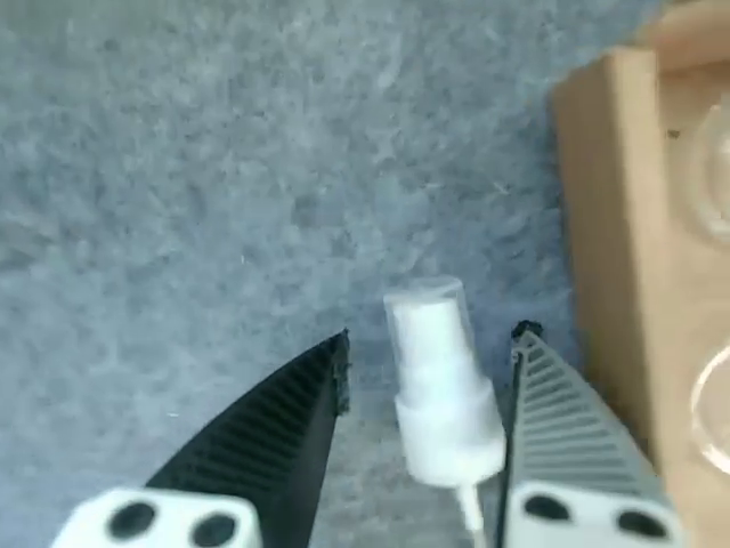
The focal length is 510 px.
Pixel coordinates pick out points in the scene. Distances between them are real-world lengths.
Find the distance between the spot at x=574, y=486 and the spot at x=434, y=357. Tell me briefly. Around 35 mm.
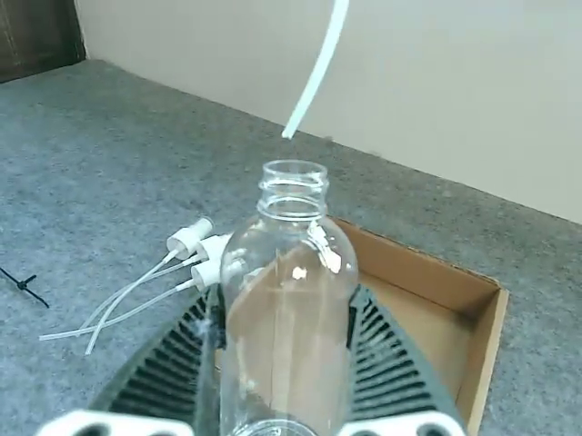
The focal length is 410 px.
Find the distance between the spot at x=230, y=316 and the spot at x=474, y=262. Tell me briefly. Around 305 mm.
